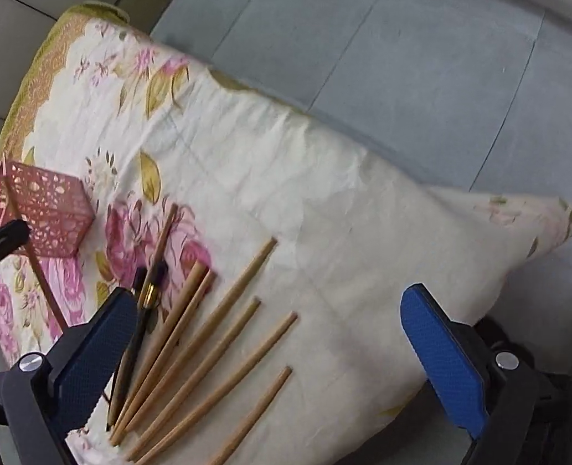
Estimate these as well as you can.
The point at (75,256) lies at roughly 32.8 cm from the camera.
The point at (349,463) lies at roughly 48.6 cm from the camera.
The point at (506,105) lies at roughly 41.1 cm from the camera.
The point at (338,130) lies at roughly 53.9 cm from the camera.
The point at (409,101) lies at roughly 48.5 cm from the camera.
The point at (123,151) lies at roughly 29.5 cm from the camera.
